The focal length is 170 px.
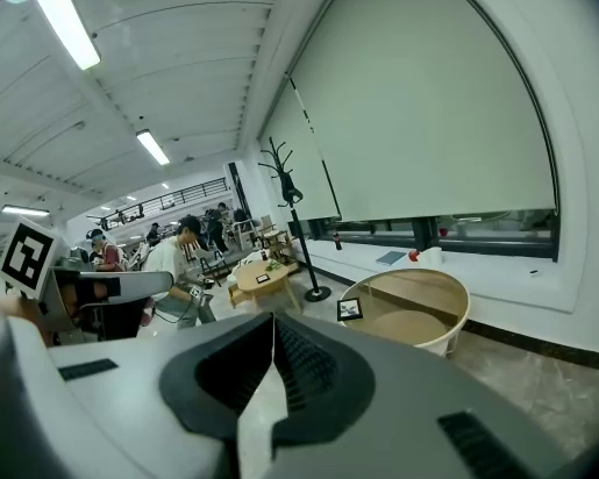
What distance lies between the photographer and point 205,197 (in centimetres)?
419.2

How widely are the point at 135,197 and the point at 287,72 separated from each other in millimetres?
4773

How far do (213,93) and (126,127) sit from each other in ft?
4.642

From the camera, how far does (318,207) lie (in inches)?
90.32

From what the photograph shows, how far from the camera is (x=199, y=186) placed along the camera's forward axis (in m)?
4.126

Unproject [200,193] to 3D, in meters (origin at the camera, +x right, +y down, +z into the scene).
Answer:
(-2.623, -1.226, 4.148)

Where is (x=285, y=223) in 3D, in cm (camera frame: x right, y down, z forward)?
(-28.3, -32.1, 357.8)

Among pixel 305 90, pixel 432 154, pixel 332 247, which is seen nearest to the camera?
pixel 432 154

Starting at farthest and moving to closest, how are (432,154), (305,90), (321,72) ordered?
1. (305,90)
2. (321,72)
3. (432,154)

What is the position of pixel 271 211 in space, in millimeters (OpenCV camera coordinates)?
(-557, -574, 3471)

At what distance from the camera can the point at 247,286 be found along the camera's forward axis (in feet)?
4.877

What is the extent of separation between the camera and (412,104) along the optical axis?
850mm

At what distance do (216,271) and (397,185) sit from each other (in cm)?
355.7

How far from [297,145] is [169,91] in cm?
185.0

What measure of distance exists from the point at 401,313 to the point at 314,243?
180.1 cm

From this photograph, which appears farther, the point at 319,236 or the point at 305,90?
the point at 319,236

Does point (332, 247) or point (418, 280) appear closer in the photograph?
point (418, 280)

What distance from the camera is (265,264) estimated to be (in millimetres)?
1996

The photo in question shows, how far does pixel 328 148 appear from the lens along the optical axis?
1685 millimetres

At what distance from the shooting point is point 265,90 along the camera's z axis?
1.907 m

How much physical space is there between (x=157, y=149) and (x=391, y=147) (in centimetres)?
309.6

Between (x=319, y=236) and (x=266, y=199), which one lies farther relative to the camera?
(x=266, y=199)

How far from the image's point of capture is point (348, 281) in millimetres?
1918
